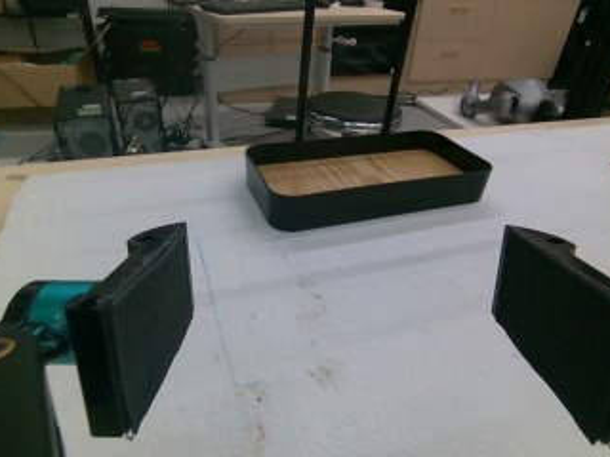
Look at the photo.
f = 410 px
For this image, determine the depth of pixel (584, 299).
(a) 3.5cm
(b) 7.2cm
(b)
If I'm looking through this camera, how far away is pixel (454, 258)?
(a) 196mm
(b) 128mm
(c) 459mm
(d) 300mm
(d)
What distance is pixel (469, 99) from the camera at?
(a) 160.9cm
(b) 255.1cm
(b)
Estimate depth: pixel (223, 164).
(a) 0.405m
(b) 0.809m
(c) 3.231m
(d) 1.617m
(a)
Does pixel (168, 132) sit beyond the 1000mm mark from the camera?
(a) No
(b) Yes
(b)
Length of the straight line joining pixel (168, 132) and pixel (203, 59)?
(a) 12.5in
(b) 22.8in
(b)
